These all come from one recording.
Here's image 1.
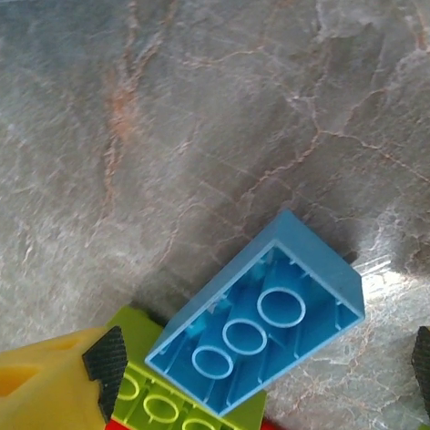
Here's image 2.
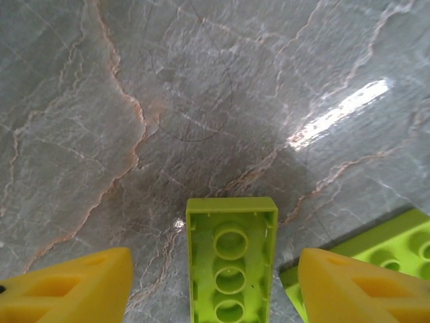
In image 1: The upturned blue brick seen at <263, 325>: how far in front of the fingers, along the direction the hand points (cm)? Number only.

0.7

